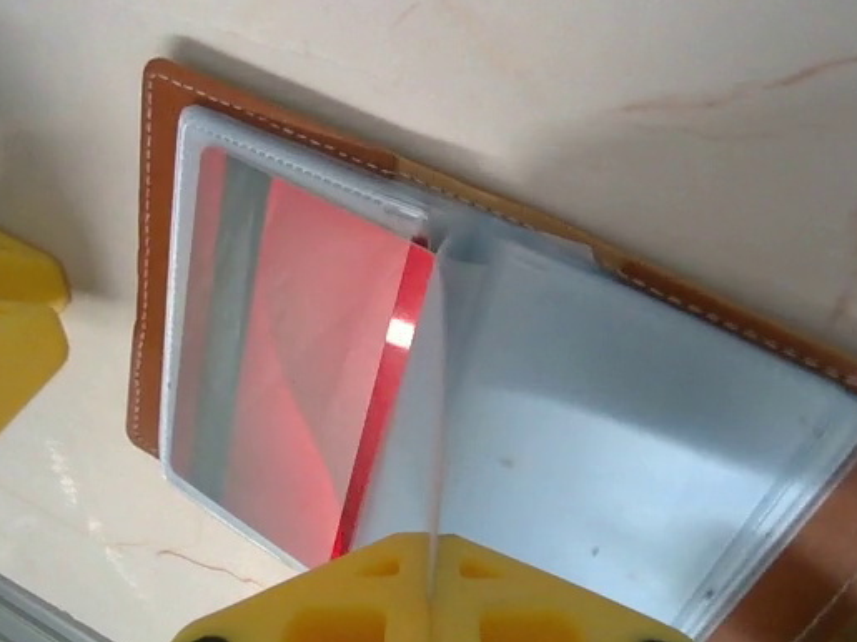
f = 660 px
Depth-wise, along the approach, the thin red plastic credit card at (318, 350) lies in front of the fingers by 5 cm.
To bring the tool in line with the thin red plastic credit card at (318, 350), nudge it left.
